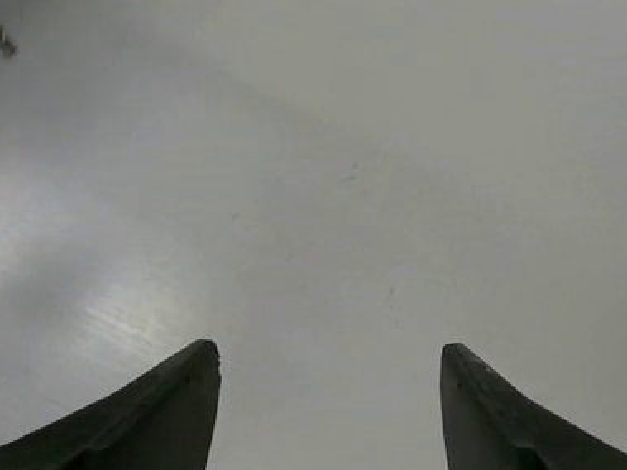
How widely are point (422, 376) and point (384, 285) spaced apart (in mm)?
64

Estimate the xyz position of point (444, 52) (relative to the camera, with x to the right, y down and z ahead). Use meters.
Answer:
(0.096, -0.133, 0.478)

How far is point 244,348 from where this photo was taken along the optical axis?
0.41 metres

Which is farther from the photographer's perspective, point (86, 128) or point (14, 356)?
point (86, 128)

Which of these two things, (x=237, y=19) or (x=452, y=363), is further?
(x=237, y=19)

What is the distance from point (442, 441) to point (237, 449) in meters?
0.13

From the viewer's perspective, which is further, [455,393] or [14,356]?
[14,356]

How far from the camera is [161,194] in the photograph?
439 mm

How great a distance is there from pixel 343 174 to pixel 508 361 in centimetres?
16.7

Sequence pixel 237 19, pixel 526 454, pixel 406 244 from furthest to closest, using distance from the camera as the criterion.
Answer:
1. pixel 237 19
2. pixel 406 244
3. pixel 526 454

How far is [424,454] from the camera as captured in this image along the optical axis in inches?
15.63

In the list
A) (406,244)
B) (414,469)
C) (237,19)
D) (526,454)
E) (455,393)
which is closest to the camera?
(526,454)

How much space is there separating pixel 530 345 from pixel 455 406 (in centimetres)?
32.1

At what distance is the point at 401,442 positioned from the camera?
0.40 m

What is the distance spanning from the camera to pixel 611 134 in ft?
1.52

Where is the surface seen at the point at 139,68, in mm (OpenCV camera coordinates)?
(-120, -115, 465)

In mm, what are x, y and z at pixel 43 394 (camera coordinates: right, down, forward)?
(-165, 98, 401)

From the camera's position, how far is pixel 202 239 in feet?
1.42

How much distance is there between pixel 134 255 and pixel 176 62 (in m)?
0.14

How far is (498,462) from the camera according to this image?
8.6cm

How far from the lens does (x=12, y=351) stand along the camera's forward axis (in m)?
0.41

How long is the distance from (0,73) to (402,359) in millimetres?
334

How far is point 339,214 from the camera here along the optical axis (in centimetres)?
44.0
